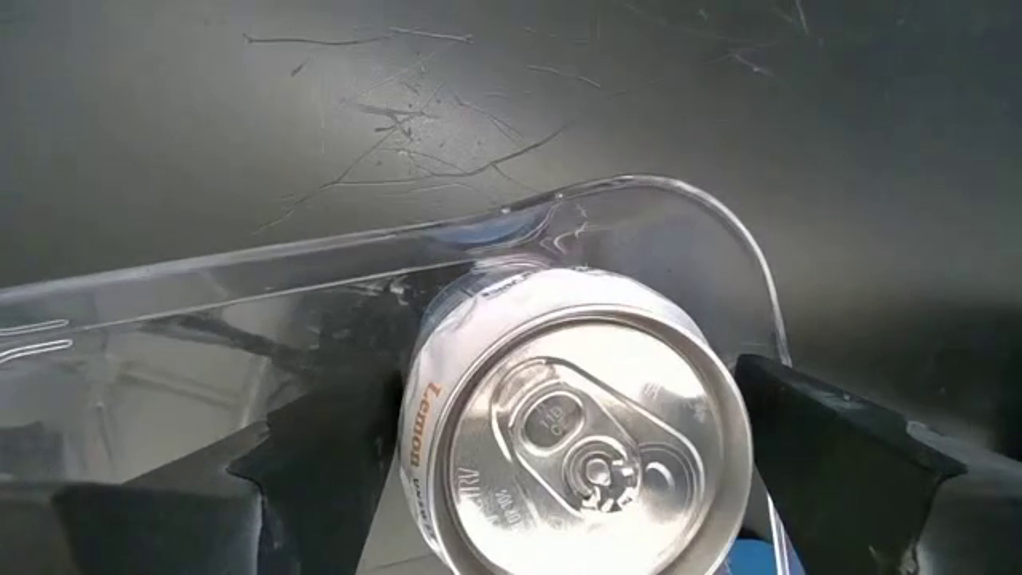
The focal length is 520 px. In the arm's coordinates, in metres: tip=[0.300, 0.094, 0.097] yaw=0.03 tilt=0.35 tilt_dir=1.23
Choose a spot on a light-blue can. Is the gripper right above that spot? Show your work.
Light-blue can: at (577, 440)
Spot straight below the gripper: (569, 377)
Offset right in the picture ≈ -0.005 m
Offset up in the picture ≈ -0.005 m
Picture right, in the arm's axes = (cos(yaw), sin(yaw)) = (cos(0.03), sin(0.03)) = (1.000, 0.030)
Picture up, in the arm's axes = (-sin(yaw), cos(yaw)) = (-0.030, 1.000)
Move = offset right * picture right + offset up * picture up = -0.005 * (1.000, 0.030) + (-0.005) * (-0.030, 1.000) = (-0.005, -0.005) m
Goal = tip + move = (0.300, 0.094) + (-0.005, -0.005) = (0.295, 0.089) m
Distance to move = sqrt((-0.005)^2 + (-0.005)^2) = 0.007 m
Lined up (within 0.02 m)? 0.007 < 0.02, so yes
